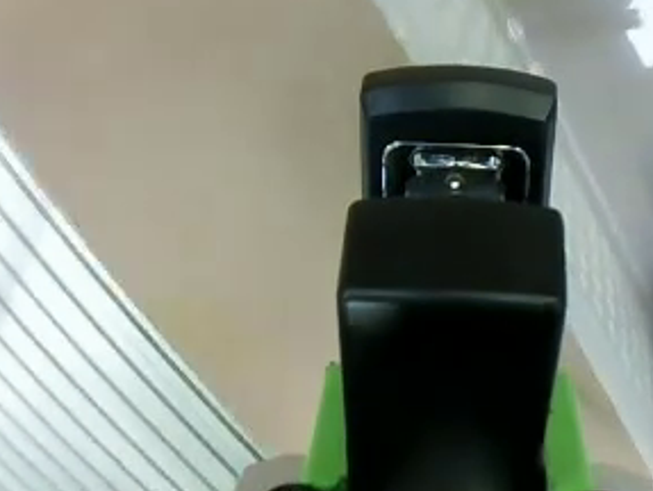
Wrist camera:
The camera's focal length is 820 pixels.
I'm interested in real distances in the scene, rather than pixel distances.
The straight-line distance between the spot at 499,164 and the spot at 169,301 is 25.2 cm.
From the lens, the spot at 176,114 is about 30.4 cm away.
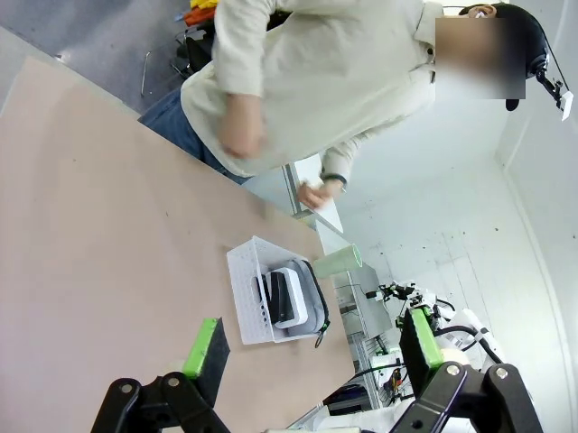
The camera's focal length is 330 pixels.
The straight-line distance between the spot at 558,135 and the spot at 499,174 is 123.7 cm.
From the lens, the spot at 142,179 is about 50.5 cm away.
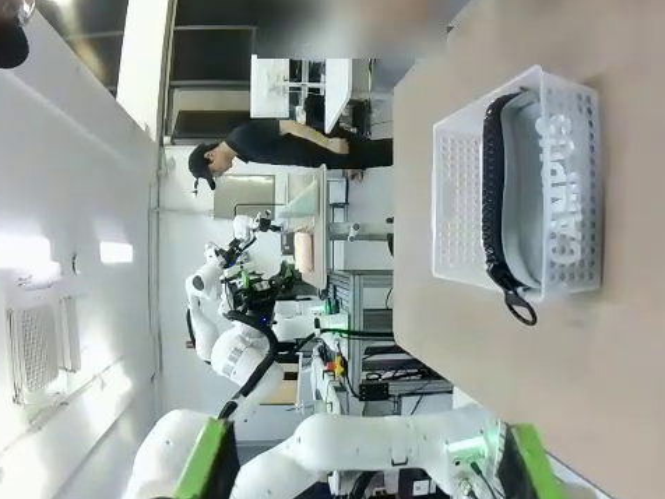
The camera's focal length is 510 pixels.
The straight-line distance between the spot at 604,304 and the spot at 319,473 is 63.7 cm.
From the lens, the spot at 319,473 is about 86.6 cm away.
